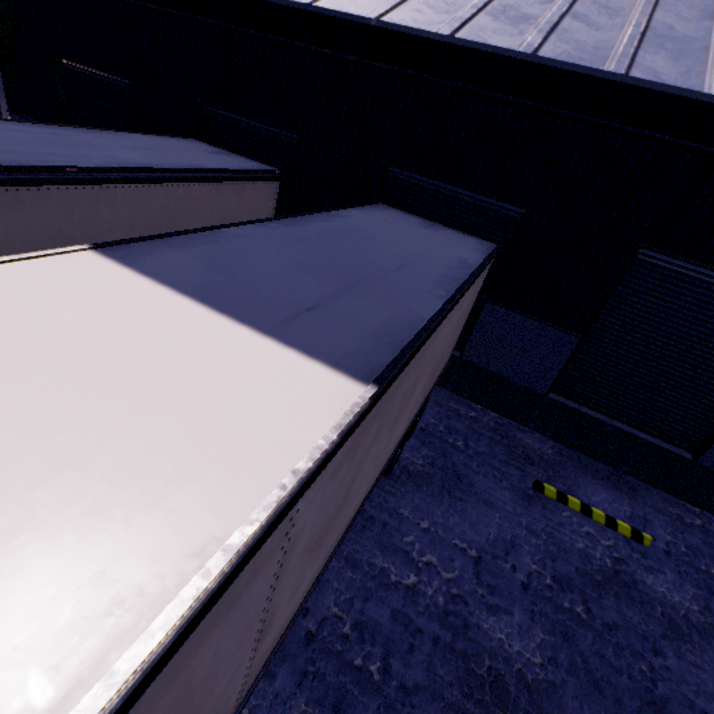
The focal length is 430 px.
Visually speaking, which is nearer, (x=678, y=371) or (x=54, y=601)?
(x=54, y=601)

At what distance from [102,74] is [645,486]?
16992mm

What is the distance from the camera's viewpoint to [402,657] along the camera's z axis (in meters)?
5.47

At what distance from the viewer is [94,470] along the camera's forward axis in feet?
5.63

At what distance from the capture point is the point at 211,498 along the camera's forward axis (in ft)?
5.78

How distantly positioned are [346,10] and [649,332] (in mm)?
8190

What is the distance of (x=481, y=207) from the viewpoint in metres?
8.59

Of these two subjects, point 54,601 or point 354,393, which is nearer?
point 54,601

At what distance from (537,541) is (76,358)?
7.86 m

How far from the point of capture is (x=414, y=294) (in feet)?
15.3

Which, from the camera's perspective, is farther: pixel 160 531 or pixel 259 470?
pixel 259 470

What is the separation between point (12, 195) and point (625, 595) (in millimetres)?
10491

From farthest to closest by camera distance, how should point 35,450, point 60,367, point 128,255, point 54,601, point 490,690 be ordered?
point 490,690
point 128,255
point 60,367
point 35,450
point 54,601

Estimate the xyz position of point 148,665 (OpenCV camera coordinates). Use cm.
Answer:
(-64, 94, 130)

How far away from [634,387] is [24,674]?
33.2 feet

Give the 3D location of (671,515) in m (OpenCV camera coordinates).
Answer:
(6.61, 3.33, 9.31)

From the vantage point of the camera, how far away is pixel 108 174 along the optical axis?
5818 millimetres

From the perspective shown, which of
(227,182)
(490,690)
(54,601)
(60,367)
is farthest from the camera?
(227,182)

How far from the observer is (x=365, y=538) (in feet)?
22.2

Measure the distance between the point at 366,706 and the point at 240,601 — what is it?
4.10 meters

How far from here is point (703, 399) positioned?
333 inches

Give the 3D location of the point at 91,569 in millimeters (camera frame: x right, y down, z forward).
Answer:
(-885, 704, 1401)

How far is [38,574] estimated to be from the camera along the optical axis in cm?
134
